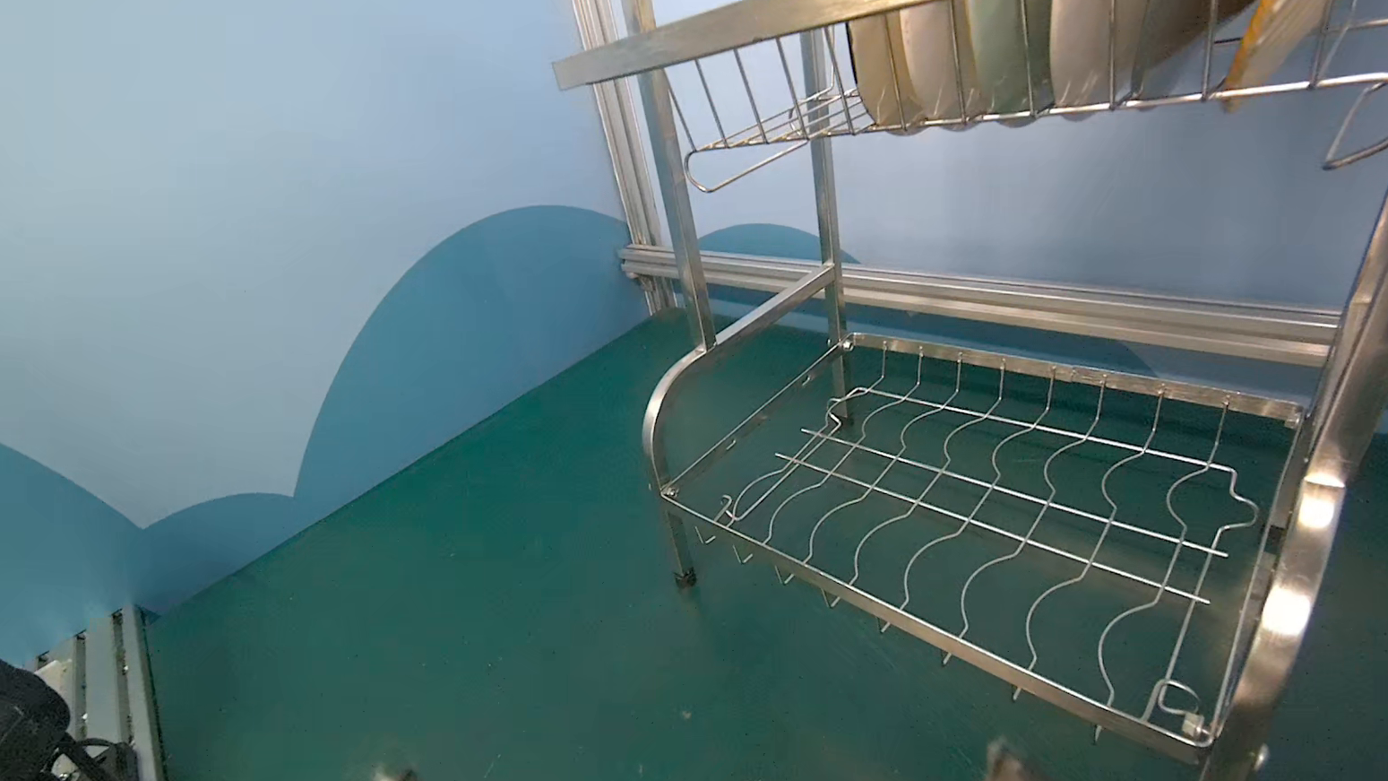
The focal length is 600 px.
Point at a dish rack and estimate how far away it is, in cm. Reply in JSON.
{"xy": [1064, 498], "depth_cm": 44.6}
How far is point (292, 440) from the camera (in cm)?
66.1
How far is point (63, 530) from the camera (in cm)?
55.8
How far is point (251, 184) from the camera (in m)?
0.584
